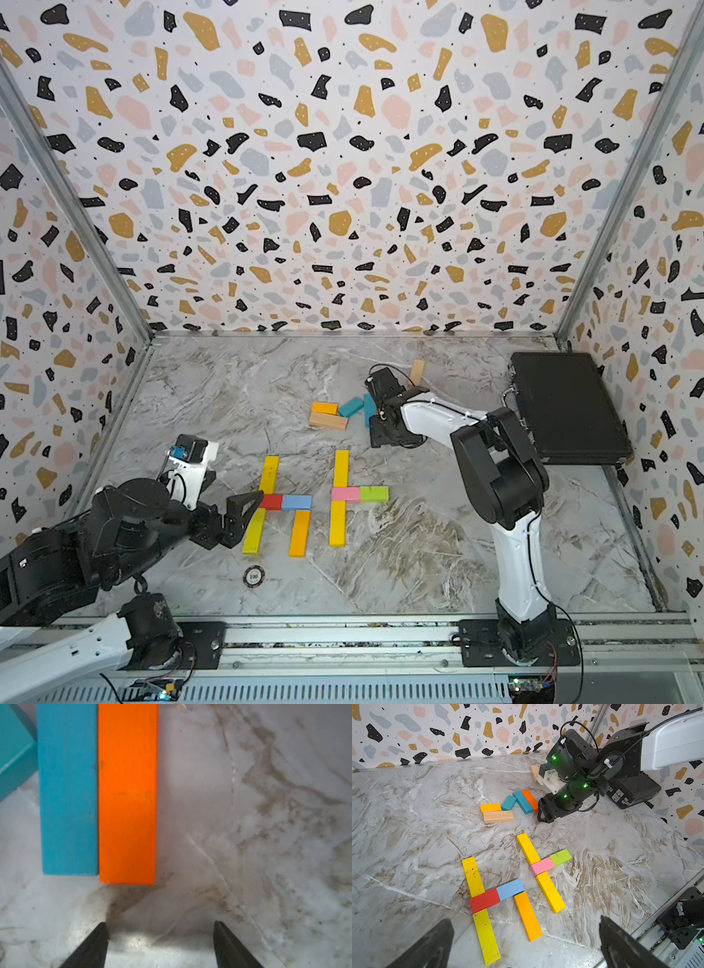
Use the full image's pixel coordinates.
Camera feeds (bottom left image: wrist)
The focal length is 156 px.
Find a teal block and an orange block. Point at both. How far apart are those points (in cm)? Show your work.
Teal block: pixel (68, 795), depth ≈ 7.8 cm
Orange block: pixel (127, 800), depth ≈ 7.9 cm
Offset in the image plane ≈ 3.0 cm
Depth offset = 7.9 − 7.8 = 0.1 cm
Straight-line distance = √(offset in the image plane² + depth offset²) = √(3.0² + 0.1²) = 3.0 cm
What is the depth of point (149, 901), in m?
0.096
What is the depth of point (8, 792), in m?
0.088
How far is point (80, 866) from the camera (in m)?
0.081
